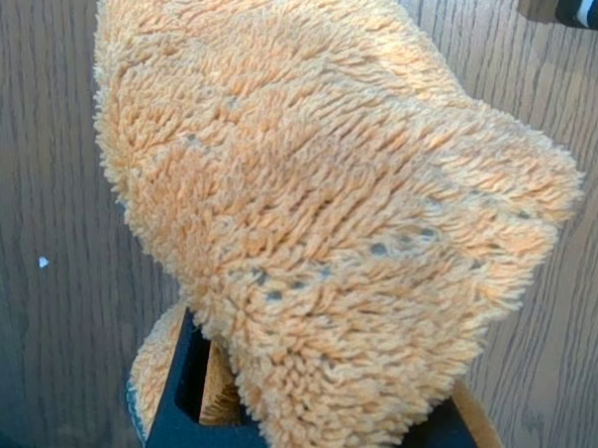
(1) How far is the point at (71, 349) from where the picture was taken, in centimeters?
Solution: 46.2 cm, roughly.
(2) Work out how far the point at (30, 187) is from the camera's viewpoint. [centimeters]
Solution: The camera is 41.4 cm from the point at (30, 187).
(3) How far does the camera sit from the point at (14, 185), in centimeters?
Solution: Maybe 41.2 cm.
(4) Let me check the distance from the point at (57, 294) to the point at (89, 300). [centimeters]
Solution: roughly 2.3 cm
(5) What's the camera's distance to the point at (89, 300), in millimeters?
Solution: Approximately 448 mm.
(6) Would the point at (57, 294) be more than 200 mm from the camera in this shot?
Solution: yes
